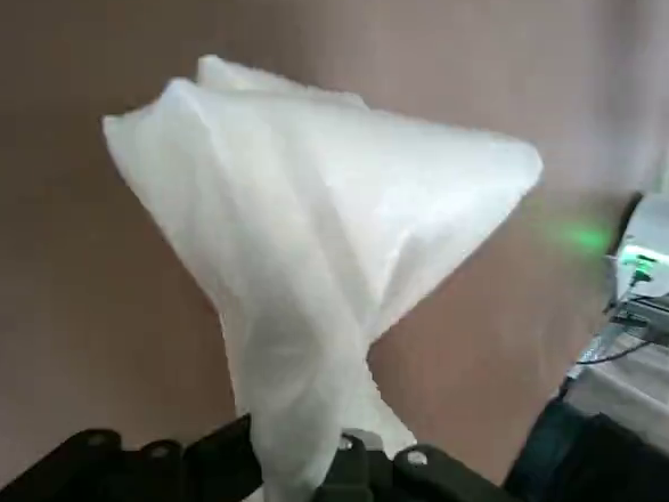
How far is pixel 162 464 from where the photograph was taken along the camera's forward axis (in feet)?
0.324

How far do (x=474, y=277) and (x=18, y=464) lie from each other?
0.451m

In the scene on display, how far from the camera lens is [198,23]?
25.7 centimetres

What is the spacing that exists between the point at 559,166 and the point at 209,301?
0.498 metres

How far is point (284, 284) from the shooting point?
0.425 feet

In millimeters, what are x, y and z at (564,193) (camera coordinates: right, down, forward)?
(321, -80, 620)

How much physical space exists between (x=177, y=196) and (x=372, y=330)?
0.076 metres

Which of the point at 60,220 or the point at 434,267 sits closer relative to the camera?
the point at 434,267

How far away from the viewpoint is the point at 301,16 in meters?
0.297

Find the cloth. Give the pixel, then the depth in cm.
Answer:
(302, 235), 13.1 cm

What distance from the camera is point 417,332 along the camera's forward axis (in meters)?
0.476

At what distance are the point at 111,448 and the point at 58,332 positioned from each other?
18.6 cm

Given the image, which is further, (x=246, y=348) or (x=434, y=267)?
(x=434, y=267)

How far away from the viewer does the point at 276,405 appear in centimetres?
12.8

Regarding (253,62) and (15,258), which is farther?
(253,62)

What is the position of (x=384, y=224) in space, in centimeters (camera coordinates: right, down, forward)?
(1.6, -0.8, 14.1)

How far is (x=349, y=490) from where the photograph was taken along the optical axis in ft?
0.270

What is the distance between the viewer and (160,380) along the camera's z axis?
0.977 ft
